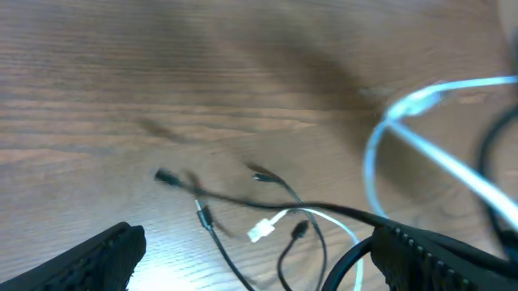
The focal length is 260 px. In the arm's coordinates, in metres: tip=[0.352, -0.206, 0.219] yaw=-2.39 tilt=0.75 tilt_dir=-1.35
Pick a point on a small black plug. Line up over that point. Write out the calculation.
Small black plug: pixel (299, 230)
Where the gripper would land: (173, 206)
Error right in the image: about 0.167 m
Error up in the image: about -0.035 m
Image right, in the arm's axes = (cos(yaw), sin(yaw)) = (cos(-2.39), sin(-2.39)) = (-0.731, -0.683)
Image up, in the arm's axes = (-sin(yaw), cos(yaw)) = (0.683, -0.731)
Move = error right * image right + error up * image up = 0.167 * (-0.731, -0.683) + (-0.035) * (0.683, -0.731) = (-0.146, -0.088) m
Target = tip + move = (0.352, -0.206) + (-0.146, -0.088) = (0.206, -0.294) m
Length of the move = sqrt((-0.146)^2 + (-0.088)^2) = 0.170 m
Lined up already (within 0.02 m)? 0.170 >= 0.02, so no
